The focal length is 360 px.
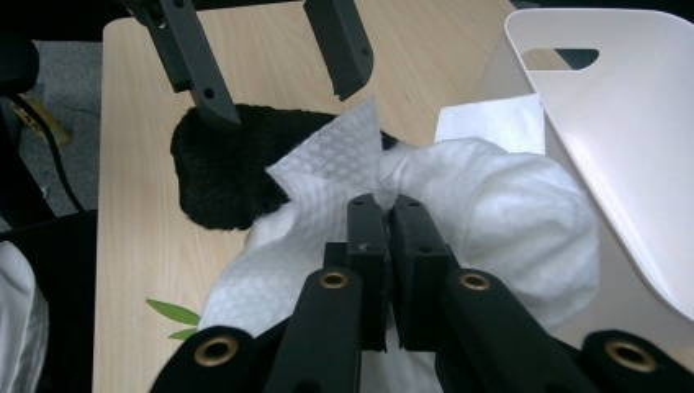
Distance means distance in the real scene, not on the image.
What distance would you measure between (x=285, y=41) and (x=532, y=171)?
0.444 meters

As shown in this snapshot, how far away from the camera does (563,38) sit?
1.022 ft

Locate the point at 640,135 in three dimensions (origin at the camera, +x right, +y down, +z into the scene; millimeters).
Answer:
(291, -61, 350)

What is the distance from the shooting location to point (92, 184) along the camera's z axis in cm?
108.2

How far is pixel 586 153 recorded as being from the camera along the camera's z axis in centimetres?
40.2

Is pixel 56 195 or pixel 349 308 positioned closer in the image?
pixel 349 308

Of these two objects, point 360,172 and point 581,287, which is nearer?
point 581,287

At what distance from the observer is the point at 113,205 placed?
32.9 cm

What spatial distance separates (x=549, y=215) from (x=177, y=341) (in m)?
0.280

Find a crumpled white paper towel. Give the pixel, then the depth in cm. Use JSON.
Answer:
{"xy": [491, 203], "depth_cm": 9.7}

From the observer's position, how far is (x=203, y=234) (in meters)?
0.322

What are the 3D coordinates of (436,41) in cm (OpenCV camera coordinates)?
(12.7, -22.0, 50.4)

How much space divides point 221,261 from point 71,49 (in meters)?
1.563

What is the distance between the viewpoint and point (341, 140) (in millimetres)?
127

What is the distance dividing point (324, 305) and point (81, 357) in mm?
419

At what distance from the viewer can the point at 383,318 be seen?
0.077 meters

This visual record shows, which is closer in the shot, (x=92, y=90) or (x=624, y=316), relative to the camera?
(x=624, y=316)

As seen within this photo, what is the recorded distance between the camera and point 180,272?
302 mm

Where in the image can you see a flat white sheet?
[491, 123]
